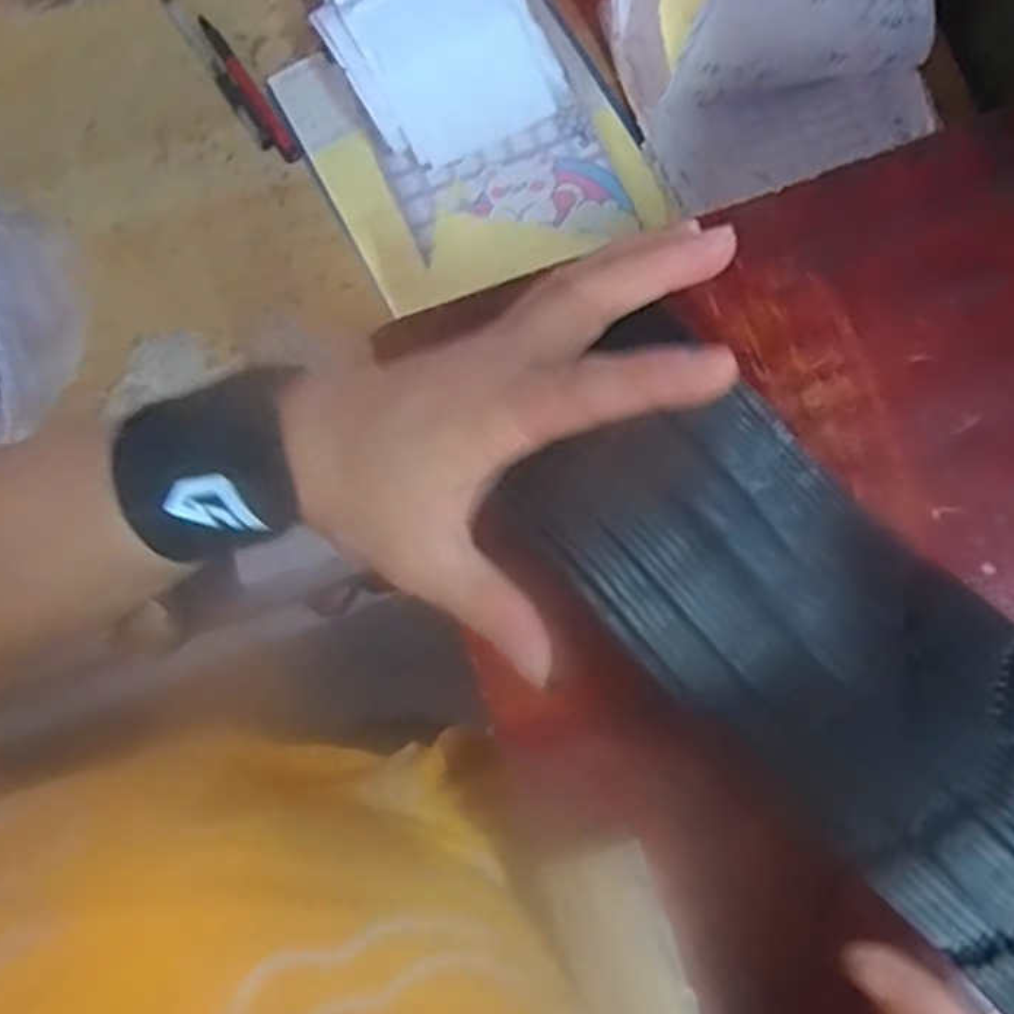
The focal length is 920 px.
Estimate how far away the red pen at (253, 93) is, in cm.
64.9
